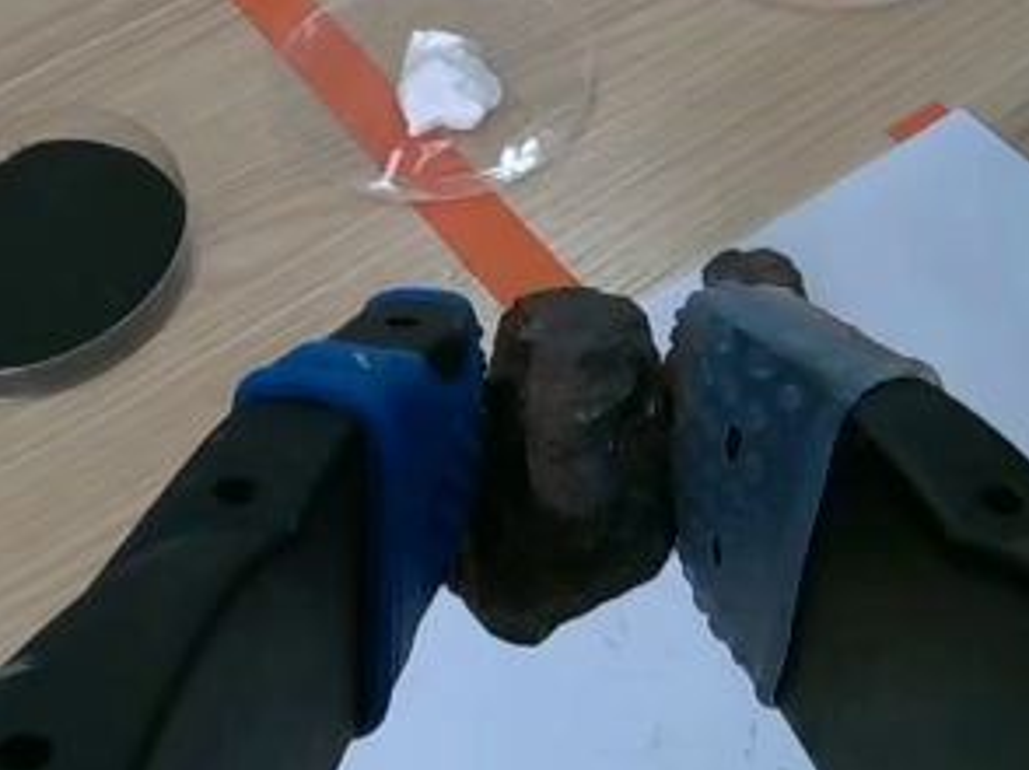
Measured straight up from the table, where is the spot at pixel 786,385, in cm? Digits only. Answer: 17.2
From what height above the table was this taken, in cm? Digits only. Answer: 27.6
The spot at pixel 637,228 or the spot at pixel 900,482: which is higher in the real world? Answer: spot at pixel 900,482
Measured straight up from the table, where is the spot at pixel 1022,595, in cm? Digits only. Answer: 19.0
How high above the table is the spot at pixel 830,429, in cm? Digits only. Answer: 17.6
